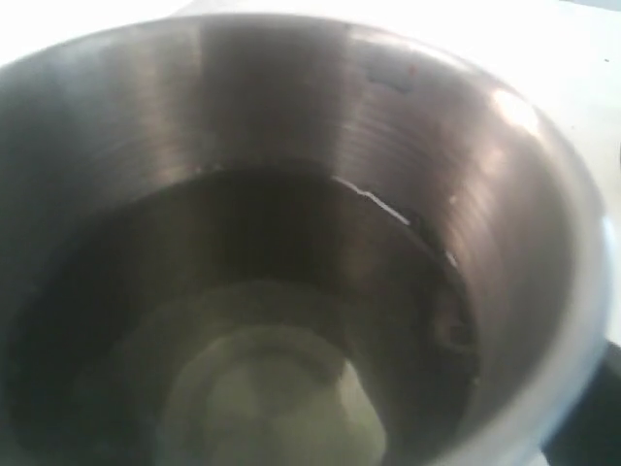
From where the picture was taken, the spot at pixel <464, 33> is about 387 mm away.
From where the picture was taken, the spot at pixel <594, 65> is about 349 mm away.
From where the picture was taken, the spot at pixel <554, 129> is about 287 mm away.
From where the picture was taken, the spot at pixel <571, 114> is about 299 mm away.
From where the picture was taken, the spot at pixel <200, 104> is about 101 mm away.
